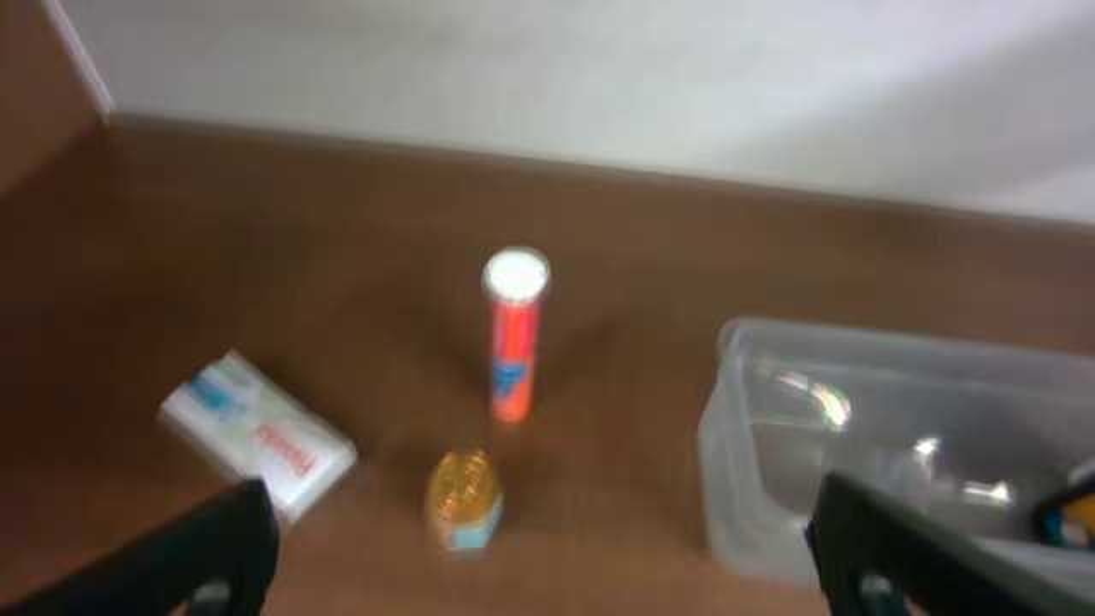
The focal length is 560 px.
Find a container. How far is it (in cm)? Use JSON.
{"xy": [952, 420], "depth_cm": 38.8}
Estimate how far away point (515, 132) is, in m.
0.621
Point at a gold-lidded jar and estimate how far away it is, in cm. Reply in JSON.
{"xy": [466, 488], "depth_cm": 31.0}
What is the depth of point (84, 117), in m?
0.622
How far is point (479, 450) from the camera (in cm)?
38.3
